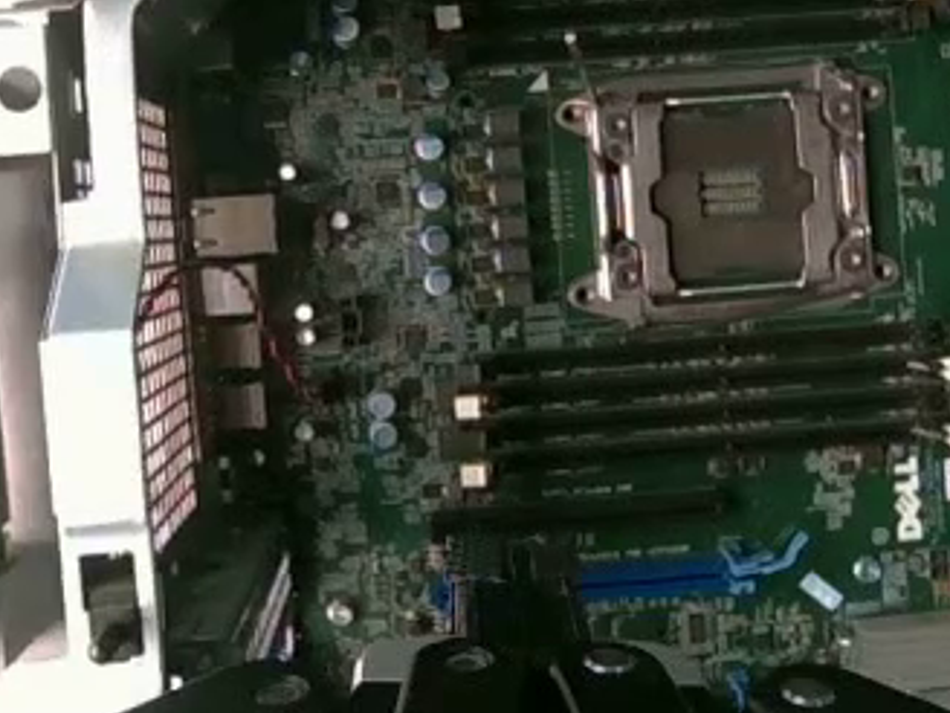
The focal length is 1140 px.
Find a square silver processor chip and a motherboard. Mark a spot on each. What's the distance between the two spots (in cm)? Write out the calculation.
Square silver processor chip: at (728, 175), depth ≈ 35.3 cm
Motherboard: at (716, 268), depth ≈ 35.3 cm
Difference across the image ≈ 2.9 cm
Depth difference = 35.3 - 35.3 = 0.0 cm
Straight-line distance = sqrt(difference across the image^2 + depth difference^2) = sqrt(2.9^2 + 0.0^2) = 2.9 cm
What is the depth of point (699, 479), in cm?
35.6
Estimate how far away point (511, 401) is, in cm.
35.2
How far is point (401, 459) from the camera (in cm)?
35.5
